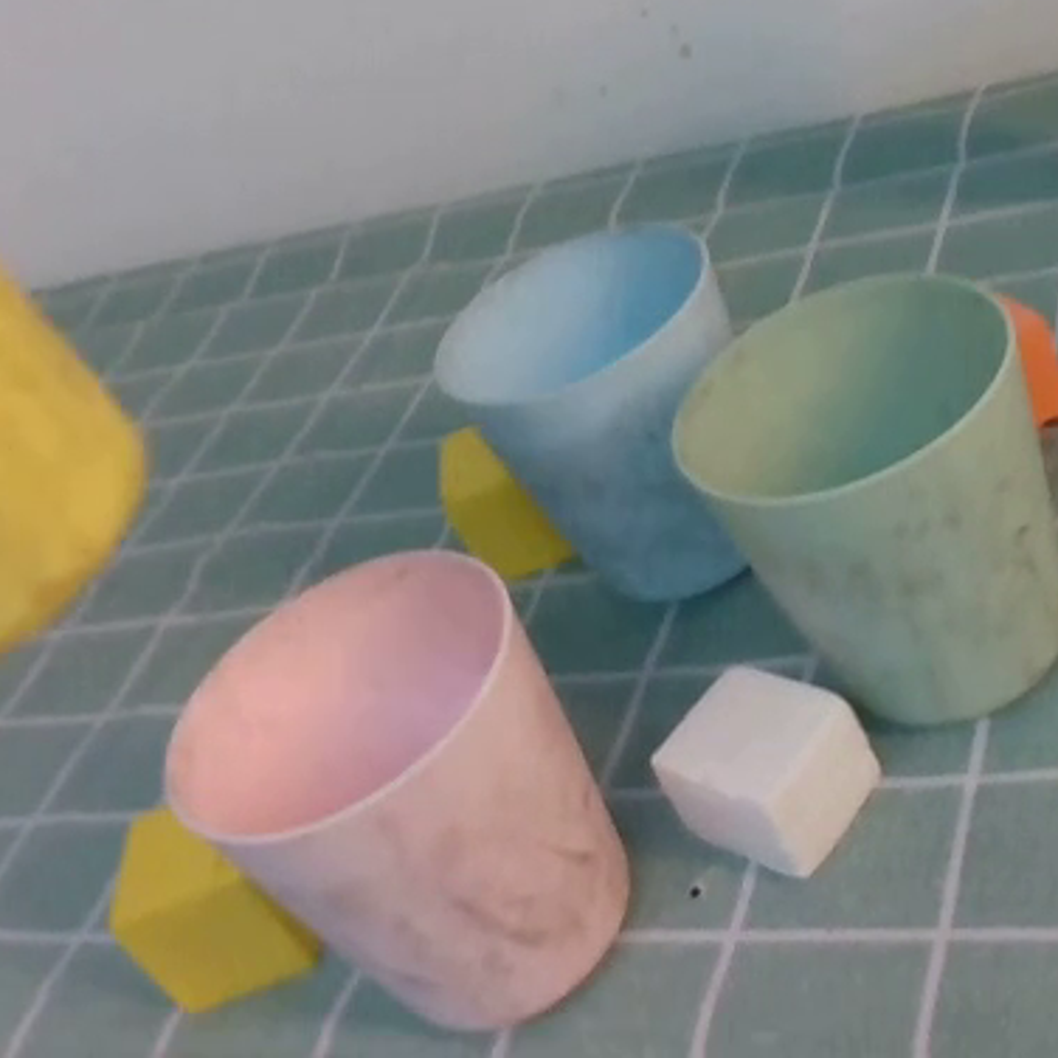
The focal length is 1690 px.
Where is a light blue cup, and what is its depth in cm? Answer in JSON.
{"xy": [597, 381], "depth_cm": 42.6}
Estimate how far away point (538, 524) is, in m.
0.51
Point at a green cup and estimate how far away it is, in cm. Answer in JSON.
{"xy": [859, 440], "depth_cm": 42.3}
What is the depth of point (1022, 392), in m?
0.37
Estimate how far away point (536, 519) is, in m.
0.51
